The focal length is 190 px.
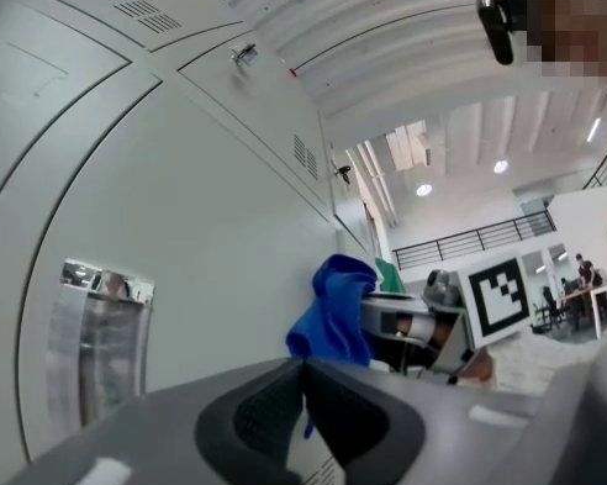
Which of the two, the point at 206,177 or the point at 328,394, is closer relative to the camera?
the point at 328,394

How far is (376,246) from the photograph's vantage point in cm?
532.8

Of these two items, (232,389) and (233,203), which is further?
(233,203)

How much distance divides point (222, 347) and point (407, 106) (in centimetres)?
177.1

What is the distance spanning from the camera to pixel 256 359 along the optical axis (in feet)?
0.360

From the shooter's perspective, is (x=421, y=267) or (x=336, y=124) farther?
(x=421, y=267)

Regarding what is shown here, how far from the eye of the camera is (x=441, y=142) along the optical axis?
12.801 feet

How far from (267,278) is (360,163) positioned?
15.627 ft

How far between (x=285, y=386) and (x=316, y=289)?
122 millimetres

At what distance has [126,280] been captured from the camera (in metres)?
0.064

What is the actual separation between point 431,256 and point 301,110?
6.399 m

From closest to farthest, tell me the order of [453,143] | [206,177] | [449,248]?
[206,177] < [453,143] < [449,248]

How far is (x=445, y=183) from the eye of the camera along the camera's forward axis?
15.983 feet

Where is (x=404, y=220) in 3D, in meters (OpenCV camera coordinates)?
(3.348, -0.794, 5.848)

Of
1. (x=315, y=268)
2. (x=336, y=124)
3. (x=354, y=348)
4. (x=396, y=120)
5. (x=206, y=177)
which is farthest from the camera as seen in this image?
(x=336, y=124)

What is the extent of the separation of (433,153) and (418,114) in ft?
13.473

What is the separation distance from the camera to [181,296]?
85 mm

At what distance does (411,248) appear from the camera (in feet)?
18.541

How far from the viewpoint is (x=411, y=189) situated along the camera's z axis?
5.202m

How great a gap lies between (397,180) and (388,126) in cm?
422.2

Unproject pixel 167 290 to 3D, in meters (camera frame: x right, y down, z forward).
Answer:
(-0.070, 0.023, 0.079)

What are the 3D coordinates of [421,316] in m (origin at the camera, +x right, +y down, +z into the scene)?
(0.101, 0.061, 0.135)

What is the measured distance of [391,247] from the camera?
5912 mm
